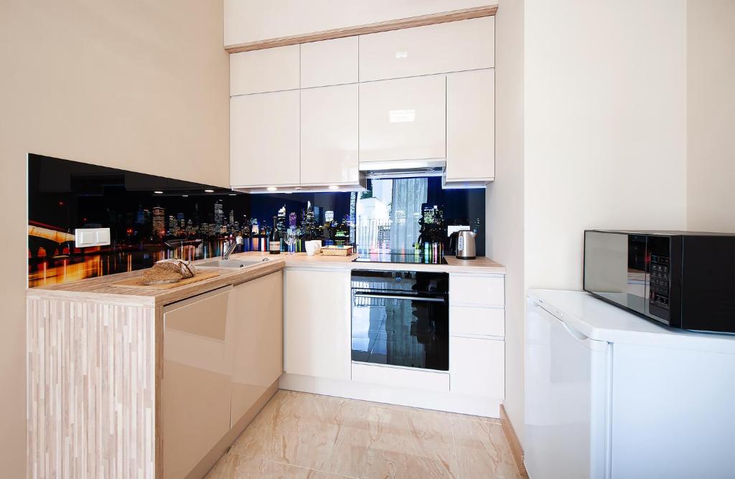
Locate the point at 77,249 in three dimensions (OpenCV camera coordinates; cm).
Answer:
(-139, 5, 136)

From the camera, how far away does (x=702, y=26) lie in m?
1.25

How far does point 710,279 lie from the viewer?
84 cm

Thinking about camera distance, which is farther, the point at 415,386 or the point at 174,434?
the point at 415,386

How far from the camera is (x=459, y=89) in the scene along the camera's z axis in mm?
2066

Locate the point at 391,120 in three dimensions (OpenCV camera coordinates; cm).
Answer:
(18, -91, 218)

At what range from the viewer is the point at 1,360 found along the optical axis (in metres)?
1.10

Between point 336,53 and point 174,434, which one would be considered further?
point 336,53

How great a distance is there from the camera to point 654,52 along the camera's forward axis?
4.37ft

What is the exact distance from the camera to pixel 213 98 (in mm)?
2240

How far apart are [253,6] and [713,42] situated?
281 centimetres

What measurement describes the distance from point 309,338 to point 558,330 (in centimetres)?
160

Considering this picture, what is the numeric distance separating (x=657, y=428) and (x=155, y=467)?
1.69 meters

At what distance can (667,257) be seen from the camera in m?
0.88

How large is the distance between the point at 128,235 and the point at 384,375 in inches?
71.8

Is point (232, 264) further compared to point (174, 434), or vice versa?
point (232, 264)

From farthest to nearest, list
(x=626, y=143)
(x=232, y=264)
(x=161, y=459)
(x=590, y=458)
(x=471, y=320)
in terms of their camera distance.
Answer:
(x=232, y=264) → (x=471, y=320) → (x=626, y=143) → (x=161, y=459) → (x=590, y=458)

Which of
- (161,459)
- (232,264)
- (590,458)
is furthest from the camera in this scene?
(232,264)

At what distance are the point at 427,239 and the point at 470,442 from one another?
147 cm

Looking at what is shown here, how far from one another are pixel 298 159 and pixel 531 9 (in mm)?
1740

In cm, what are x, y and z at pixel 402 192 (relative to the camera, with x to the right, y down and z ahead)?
(31, -43, 257)

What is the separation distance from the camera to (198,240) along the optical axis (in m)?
2.18

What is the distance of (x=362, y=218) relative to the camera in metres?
2.64
